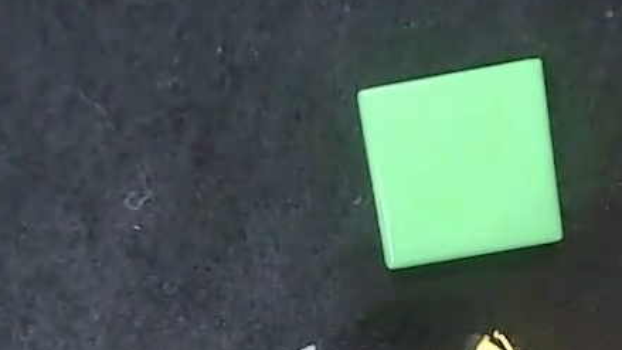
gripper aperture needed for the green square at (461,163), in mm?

35 mm

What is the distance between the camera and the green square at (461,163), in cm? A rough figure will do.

12 cm

